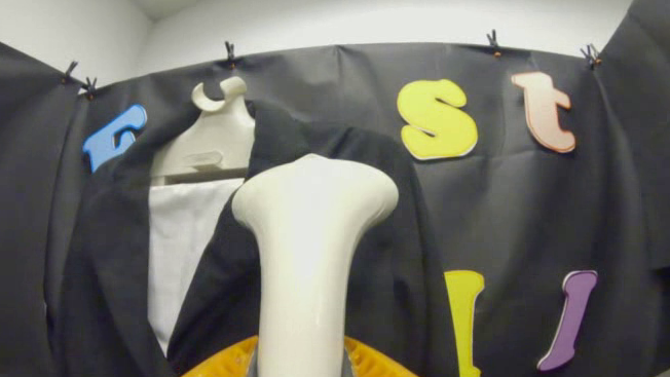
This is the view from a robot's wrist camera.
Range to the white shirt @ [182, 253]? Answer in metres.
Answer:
Around 0.283 m.
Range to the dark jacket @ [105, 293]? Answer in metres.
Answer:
Around 0.251 m.
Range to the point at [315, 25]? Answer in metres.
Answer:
Around 1.235 m.
